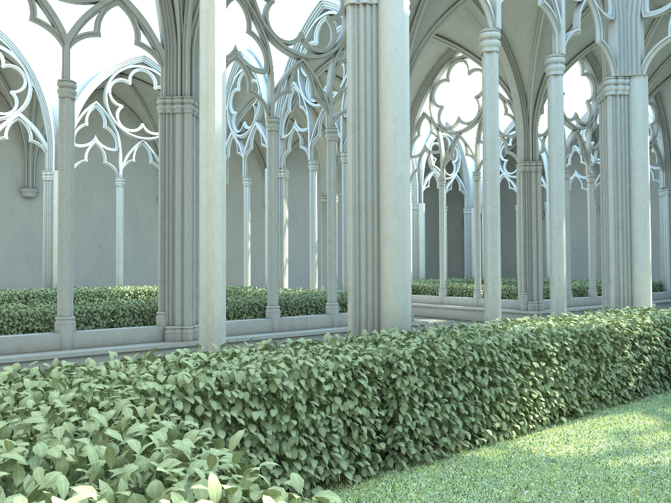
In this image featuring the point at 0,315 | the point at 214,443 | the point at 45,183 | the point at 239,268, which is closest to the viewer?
the point at 214,443

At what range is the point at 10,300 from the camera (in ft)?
46.5

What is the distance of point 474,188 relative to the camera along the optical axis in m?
16.0

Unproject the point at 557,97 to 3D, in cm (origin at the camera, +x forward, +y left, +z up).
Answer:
(714, -273, 189)

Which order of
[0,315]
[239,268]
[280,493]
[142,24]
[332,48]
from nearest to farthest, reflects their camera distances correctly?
[280,493], [0,315], [142,24], [332,48], [239,268]

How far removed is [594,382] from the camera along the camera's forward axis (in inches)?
220

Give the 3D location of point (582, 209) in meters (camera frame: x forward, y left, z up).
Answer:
(26.92, -11.43, 1.96)

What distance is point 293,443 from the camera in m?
3.41

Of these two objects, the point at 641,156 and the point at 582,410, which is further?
the point at 641,156

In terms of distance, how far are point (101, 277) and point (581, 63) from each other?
55.4 ft

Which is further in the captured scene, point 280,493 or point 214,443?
point 214,443

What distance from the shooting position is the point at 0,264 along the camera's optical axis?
60.9 feet

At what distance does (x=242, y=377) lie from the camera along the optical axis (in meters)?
3.26

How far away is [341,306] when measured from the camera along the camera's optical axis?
1136 cm

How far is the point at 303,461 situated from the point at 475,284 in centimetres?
1302

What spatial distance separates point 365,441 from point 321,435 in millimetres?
374

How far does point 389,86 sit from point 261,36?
573 cm

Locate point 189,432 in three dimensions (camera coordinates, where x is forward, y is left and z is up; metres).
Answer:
(1.92, 0.48, -0.60)

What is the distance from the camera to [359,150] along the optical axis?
5.18 metres

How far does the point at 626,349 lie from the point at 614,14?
480 centimetres

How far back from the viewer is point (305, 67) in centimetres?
1060

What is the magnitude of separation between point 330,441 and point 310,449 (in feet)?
0.47

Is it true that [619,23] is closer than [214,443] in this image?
No
